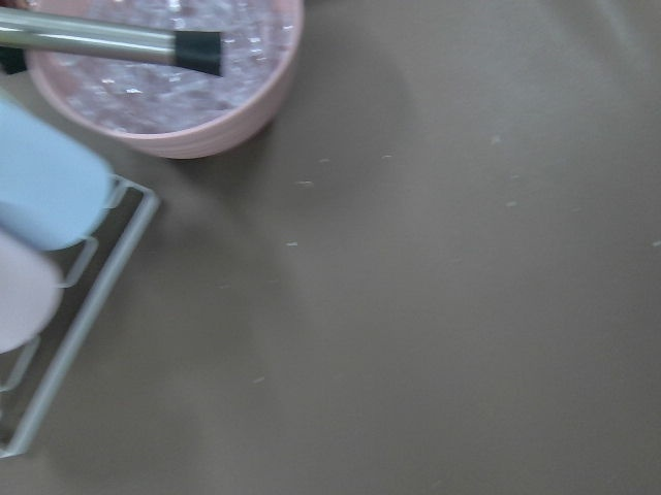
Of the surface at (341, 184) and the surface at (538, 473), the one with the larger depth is the surface at (341, 184).
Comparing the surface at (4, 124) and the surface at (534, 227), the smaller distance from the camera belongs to the surface at (4, 124).
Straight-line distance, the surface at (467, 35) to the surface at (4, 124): 375 mm.
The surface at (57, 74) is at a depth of 348 mm.
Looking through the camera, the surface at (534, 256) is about 377 mm away.
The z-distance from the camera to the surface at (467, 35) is 441 mm.
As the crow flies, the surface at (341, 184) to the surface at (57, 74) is 227 mm.
